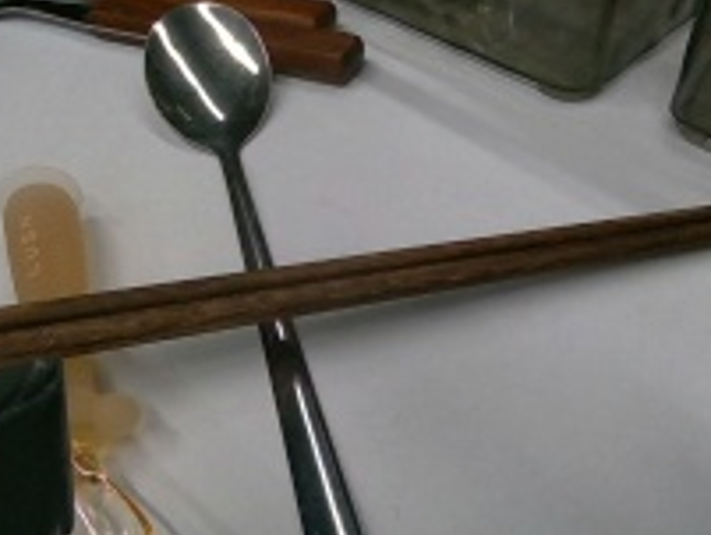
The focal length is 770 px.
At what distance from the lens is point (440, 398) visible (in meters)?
0.156

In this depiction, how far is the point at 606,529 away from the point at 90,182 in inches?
6.27

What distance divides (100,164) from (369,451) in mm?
121

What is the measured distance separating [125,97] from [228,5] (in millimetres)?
45

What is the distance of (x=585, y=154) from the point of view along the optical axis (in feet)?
0.671

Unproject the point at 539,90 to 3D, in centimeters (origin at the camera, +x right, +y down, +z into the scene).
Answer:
(5.3, -5.0, 22.5)

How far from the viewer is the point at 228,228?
19.7 cm

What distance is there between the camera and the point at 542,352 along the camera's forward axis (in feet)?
0.531

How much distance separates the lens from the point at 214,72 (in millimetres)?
223

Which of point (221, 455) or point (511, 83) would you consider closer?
point (221, 455)

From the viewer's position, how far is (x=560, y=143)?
20.9 cm

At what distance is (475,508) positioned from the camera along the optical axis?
0.139m

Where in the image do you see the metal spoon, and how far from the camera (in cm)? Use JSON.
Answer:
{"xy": [235, 168], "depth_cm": 20.9}

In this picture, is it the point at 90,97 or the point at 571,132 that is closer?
the point at 571,132

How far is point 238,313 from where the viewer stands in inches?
6.18

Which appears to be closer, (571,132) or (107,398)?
(107,398)

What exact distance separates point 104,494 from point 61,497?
67mm

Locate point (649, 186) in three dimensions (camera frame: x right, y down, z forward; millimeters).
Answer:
(74, -20, 195)
